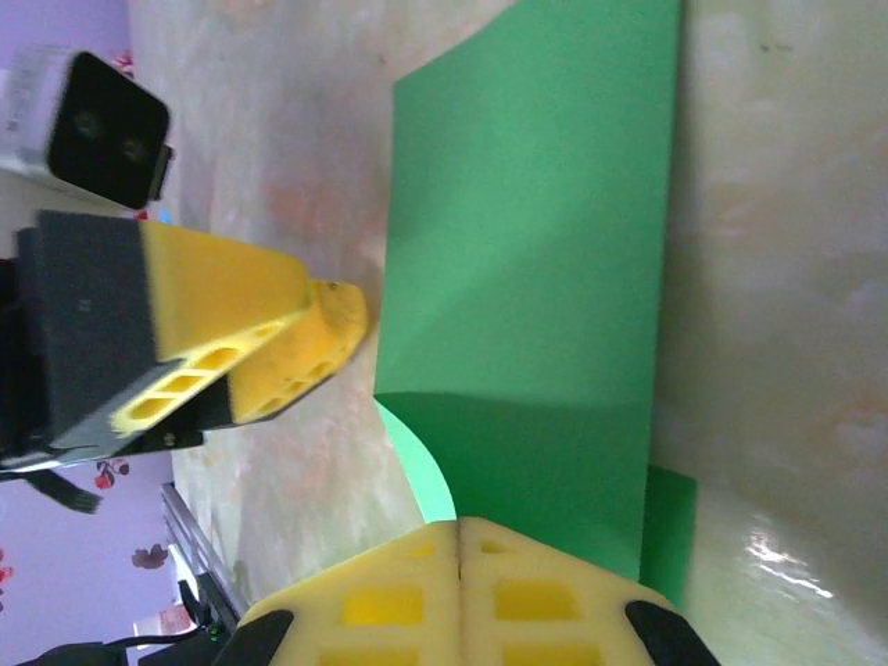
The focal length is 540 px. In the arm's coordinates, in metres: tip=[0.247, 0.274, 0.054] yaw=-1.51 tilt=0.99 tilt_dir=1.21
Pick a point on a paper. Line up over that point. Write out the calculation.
Paper: pixel (541, 278)
Where the gripper would land: (599, 493)
Error right in the picture ≈ -0.017 m
Error up in the picture ≈ 0.045 m
Picture right, in the arm's axes = (cos(yaw), sin(yaw)) = (cos(-1.51), sin(-1.51)) = (0.061, -0.998)
Picture up, in the arm's axes = (-sin(yaw), cos(yaw)) = (0.998, 0.061)
Move = error right · picture right + error up · picture up = -0.017 · (0.061, -0.998) + 0.045 · (0.998, 0.061) = (0.044, 0.020) m
Target = tip + move = (0.247, 0.274) + (0.044, 0.020) = (0.291, 0.294) m
Length of the move = √(0.044² + 0.020²) = 0.048 m
Lined up already (within 0.02 m)? 0.048 ≥ 0.02, so no
